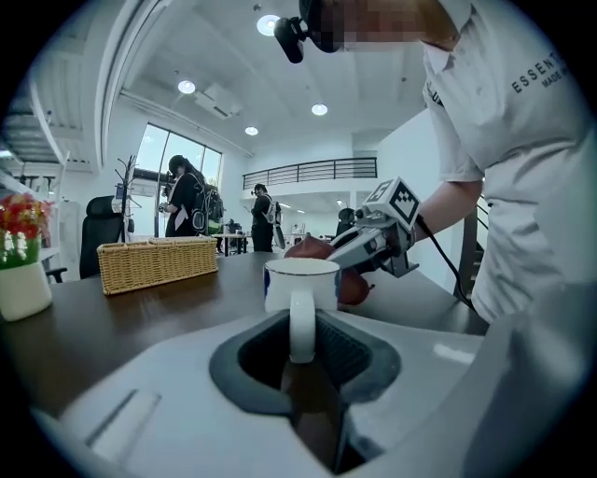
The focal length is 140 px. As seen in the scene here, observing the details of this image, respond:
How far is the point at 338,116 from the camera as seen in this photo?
3964 mm

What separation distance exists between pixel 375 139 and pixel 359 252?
564.5 cm

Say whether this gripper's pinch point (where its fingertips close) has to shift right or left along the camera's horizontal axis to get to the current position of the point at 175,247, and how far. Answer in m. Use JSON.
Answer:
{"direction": "left", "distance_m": 0.304}

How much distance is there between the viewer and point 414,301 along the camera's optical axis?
0.217 m

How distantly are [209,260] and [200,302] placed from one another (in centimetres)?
18.7

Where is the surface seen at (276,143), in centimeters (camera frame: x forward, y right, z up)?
(544.0, -101.0, 410.9)

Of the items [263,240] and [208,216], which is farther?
[263,240]

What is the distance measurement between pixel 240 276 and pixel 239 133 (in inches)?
271.92

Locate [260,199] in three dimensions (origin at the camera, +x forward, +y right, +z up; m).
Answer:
(2.357, -0.680, 0.659)

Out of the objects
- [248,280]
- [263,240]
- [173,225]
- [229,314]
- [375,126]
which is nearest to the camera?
[229,314]

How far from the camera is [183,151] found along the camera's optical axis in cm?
382.9

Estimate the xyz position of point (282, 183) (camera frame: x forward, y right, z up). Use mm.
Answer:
(5434, -706, 2166)

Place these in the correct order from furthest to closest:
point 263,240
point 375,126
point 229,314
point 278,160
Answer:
point 278,160 → point 375,126 → point 263,240 → point 229,314

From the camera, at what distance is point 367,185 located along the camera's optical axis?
4226 millimetres

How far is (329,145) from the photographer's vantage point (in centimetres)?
462.6

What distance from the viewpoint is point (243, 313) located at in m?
0.194

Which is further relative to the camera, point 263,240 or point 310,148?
point 310,148

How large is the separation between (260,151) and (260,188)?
468.7cm

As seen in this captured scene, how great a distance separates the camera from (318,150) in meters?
4.807

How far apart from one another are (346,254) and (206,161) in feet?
22.018

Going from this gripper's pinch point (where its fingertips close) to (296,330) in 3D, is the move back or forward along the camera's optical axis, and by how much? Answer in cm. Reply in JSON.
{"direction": "back", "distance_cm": 1.9}

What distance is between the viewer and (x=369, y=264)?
0.717 feet

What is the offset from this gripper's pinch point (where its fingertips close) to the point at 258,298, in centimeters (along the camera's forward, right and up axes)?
(13.7, -8.5, -6.3)

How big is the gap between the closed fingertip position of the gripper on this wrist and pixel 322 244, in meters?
0.125

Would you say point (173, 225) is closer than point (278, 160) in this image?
Yes

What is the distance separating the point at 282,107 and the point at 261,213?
4396mm

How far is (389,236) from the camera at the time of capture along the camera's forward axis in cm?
18.9
